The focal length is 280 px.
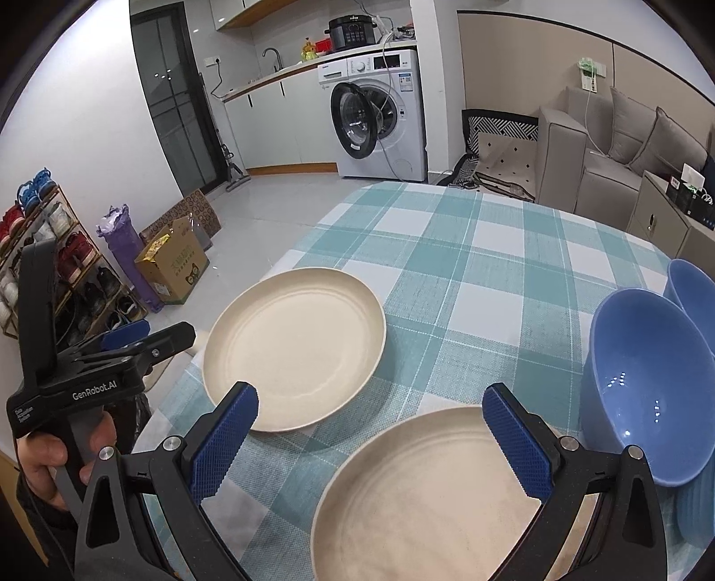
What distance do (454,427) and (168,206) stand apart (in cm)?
180.5

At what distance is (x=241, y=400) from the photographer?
9.3cm

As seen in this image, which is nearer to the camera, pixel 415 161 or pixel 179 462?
pixel 179 462

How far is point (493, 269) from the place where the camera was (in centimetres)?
31.4

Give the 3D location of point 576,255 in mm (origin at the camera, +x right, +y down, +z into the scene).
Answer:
(304, -79, 312)

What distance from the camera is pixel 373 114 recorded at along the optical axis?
1091 millimetres

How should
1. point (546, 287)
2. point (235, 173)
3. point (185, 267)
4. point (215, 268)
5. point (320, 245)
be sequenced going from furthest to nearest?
point (235, 173) → point (215, 268) → point (185, 267) → point (320, 245) → point (546, 287)

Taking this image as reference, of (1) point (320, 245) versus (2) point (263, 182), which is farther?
(2) point (263, 182)

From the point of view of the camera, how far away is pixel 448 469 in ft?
0.566

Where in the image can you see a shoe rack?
(77,257)

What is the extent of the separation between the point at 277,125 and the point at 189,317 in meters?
1.645

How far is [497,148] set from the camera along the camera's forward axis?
1548 mm

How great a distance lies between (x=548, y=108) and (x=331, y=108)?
1.350 m

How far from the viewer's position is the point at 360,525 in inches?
6.02

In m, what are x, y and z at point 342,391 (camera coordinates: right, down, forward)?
(-0.024, 0.072, 0.232)

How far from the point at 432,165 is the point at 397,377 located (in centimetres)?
154.4

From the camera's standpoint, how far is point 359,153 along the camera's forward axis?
1377 mm

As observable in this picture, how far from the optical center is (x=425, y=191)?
0.479 metres
